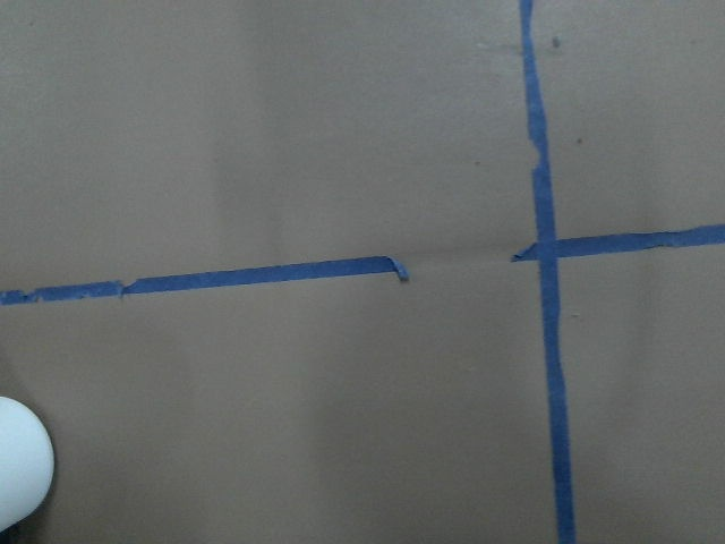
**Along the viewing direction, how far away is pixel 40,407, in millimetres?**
About 356 millimetres.

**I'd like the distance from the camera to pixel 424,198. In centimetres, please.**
Close to 30.1 centimetres.

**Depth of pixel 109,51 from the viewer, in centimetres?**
34.0 centimetres, roughly.

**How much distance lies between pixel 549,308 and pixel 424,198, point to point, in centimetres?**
My estimate is 9.3 centimetres.

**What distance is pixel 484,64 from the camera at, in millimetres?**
Roughly 293 millimetres from the viewpoint.

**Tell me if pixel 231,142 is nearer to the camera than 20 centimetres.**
no

